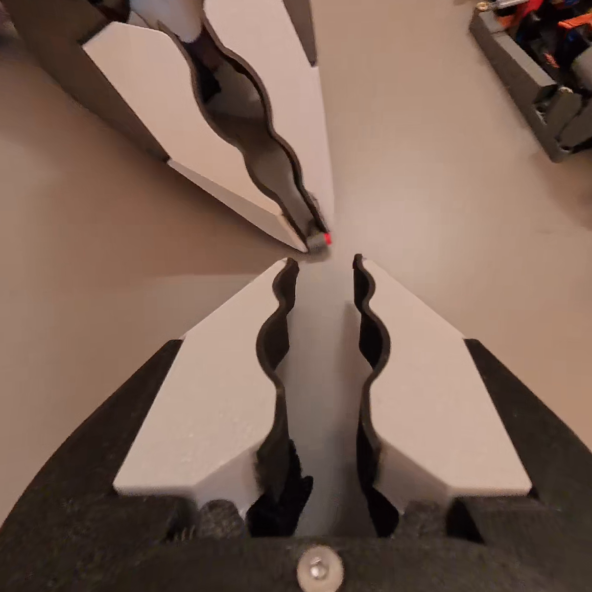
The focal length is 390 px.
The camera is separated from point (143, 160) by 0.206 m.
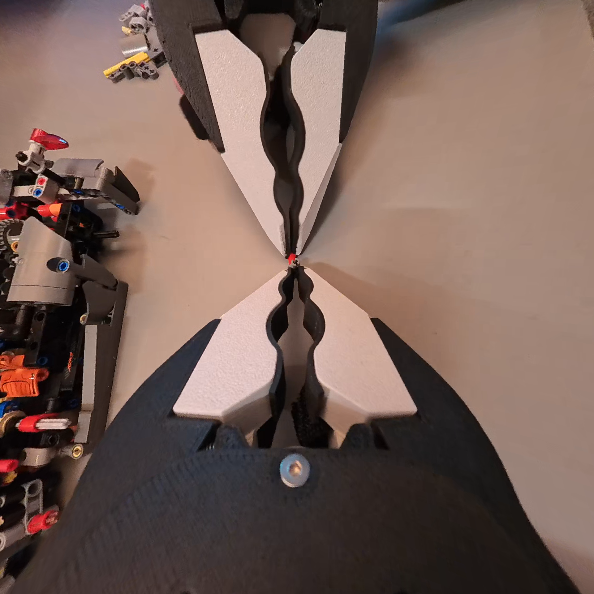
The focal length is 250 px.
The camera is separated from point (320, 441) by 0.135 m.
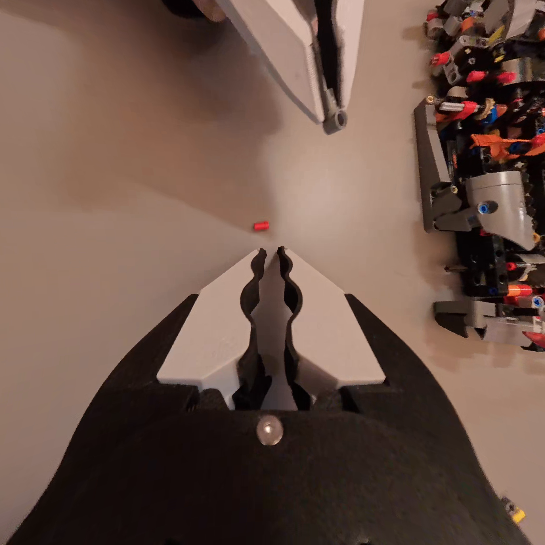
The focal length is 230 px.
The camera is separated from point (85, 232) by 0.144 m.
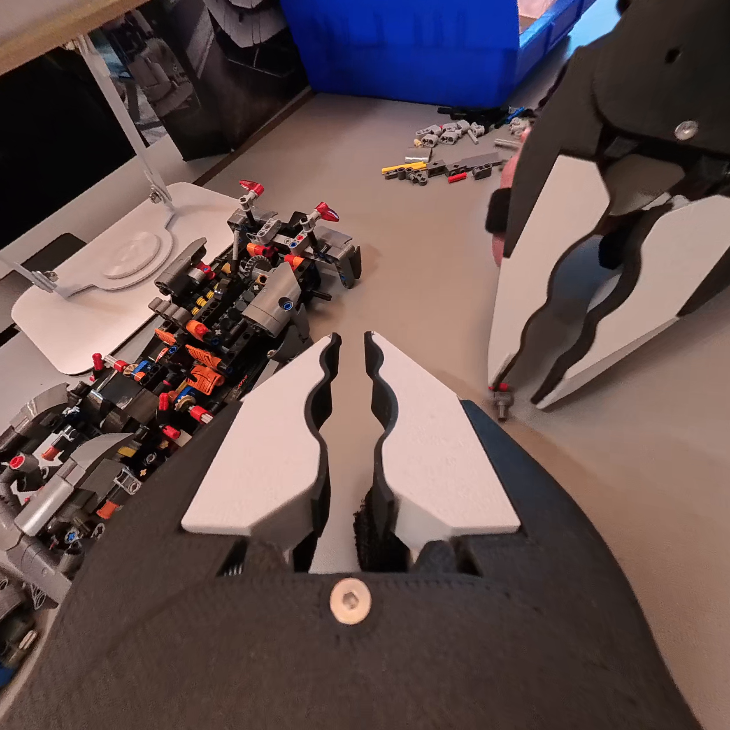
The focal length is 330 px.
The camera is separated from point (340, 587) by 0.050 m.
